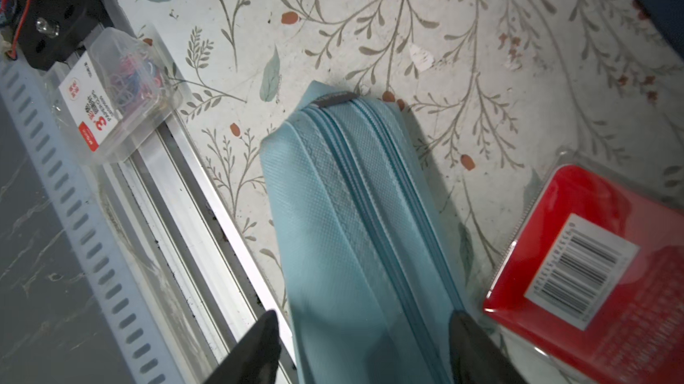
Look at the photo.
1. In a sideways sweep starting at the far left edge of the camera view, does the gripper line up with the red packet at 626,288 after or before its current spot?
after
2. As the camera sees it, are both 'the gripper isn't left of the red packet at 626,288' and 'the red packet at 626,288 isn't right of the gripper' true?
no
